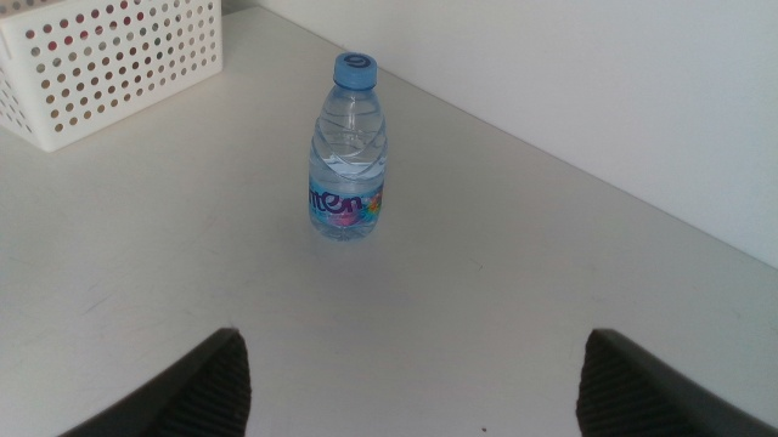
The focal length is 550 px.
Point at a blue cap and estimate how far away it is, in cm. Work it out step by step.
Position in the image: (355, 64)
Endpoints: (334, 71), (376, 71)
Span in pixels = 376 - 334 = 42 px
Real span ~ 3.1 cm
Distance from the camera = focal length * real span / span in pixels = 550 * 3.1 / 42 = 40.6 cm
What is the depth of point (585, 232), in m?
0.547
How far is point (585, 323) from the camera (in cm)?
46.0
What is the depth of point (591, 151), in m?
0.616
